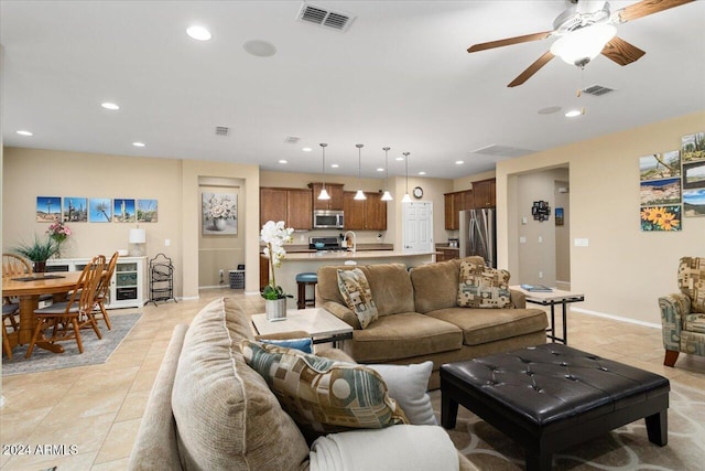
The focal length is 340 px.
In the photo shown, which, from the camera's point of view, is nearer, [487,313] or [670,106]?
[487,313]

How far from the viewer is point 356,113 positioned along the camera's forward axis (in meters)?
3.98

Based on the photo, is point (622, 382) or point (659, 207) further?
point (659, 207)

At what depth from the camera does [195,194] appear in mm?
6340

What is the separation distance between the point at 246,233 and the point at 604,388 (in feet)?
20.0

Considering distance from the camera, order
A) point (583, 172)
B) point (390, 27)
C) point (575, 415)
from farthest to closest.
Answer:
1. point (583, 172)
2. point (390, 27)
3. point (575, 415)

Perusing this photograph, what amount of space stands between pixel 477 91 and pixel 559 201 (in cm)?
602

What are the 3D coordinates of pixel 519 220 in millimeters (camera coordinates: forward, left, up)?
(6633, -3298, 305)

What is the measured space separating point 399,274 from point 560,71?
231 cm

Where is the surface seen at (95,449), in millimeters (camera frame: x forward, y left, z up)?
(1968, 1508, -1253)

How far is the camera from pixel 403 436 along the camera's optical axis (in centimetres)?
90

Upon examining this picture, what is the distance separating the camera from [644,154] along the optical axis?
176 inches

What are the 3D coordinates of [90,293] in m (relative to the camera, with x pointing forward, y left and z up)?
(3.74, 2.92, -0.65)

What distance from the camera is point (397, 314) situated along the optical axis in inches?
120

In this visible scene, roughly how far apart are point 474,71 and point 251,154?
4.18 m

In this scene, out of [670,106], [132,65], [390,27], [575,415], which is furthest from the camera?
[670,106]

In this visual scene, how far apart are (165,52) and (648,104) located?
16.1 feet

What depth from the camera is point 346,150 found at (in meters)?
5.74

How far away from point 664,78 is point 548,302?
2.35m

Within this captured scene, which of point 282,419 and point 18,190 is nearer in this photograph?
point 282,419

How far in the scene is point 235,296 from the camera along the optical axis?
22.1 feet

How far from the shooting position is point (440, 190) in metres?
8.76

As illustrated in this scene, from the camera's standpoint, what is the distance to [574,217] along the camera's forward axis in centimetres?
536
